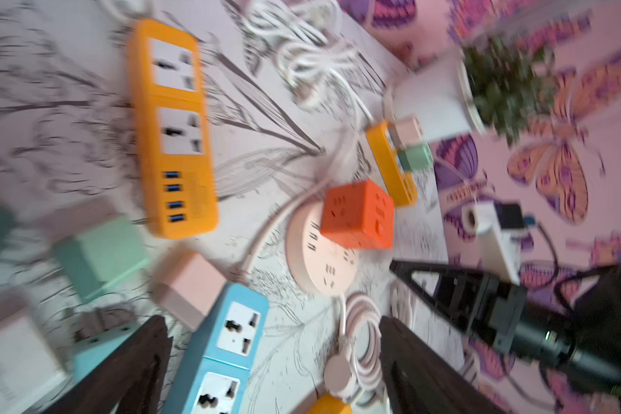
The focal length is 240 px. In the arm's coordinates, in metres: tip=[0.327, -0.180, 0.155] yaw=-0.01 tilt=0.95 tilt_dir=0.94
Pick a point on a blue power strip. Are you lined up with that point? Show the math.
Blue power strip: pixel (229, 340)
Spot straight below the gripper: (177, 296)
Offset right in the image ≈ 0.044 m
Offset up in the image ≈ -0.035 m
Image right, in the arm's axes = (cos(yaw), sin(yaw)) = (cos(-0.01), sin(-0.01)) = (1.000, -0.010)
Image up, in the arm's axes = (-sin(yaw), cos(yaw)) = (0.010, 1.000)
Move = offset right * image right + offset up * image up = 0.044 * (1.000, -0.010) + (-0.035) * (0.010, 1.000) = (0.044, -0.035) m
Target = tip + move = (0.327, -0.180) + (0.044, -0.035) = (0.371, -0.215) m
Distance to move = sqrt(0.044^2 + (-0.035)^2) = 0.056 m
Lined up (within 0.02 m)? 0.056 >= 0.02, so no
